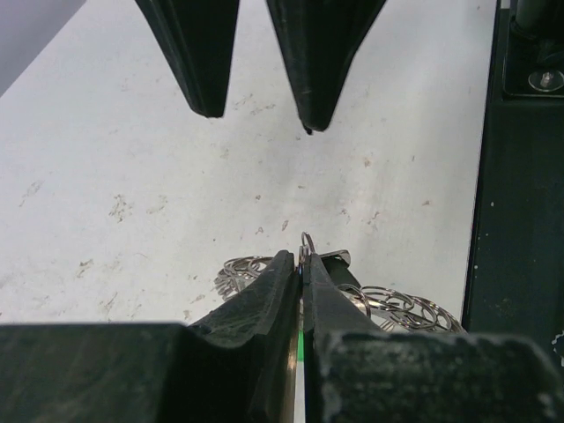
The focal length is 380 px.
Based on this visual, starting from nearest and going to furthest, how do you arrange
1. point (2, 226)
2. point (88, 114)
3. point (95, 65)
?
point (2, 226) → point (88, 114) → point (95, 65)

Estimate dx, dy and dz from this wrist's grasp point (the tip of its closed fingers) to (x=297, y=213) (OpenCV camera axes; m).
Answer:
(0.007, -0.017, 0.200)

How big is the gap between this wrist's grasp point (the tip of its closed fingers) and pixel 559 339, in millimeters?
206

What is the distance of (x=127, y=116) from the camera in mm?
507

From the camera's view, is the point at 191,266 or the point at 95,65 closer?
the point at 191,266

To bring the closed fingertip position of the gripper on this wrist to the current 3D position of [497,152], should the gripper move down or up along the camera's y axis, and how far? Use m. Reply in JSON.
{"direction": "up", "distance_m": 0.071}

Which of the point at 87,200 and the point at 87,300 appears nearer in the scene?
the point at 87,300

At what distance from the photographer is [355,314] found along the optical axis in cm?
8.4

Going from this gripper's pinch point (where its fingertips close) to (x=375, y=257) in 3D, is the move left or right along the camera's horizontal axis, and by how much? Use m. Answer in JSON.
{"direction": "right", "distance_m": 0.069}

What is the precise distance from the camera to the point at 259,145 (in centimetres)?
40.9

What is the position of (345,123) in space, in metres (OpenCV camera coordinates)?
(0.067, -0.090, 0.390)

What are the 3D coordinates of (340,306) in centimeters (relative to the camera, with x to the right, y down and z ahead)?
(1.4, 2.2, 8.9)

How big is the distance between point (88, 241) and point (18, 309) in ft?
0.292

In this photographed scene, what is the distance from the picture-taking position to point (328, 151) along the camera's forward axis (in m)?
0.377

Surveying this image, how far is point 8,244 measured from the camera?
17.47 inches

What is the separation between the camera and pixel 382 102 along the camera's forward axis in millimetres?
390

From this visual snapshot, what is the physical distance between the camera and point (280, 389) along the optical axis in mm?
90

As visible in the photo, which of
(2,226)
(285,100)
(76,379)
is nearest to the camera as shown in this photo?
(76,379)

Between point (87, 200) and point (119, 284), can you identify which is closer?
point (119, 284)

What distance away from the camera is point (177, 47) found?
13.6cm

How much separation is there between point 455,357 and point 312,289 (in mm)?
72

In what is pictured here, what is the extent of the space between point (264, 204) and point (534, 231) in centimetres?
22.9

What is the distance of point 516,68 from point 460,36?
8.3cm

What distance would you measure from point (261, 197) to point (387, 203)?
120 mm

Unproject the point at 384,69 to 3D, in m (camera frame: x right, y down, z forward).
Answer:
(0.114, -0.157, 0.415)

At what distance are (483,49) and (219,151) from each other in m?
0.301

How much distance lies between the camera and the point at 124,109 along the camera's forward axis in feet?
1.700
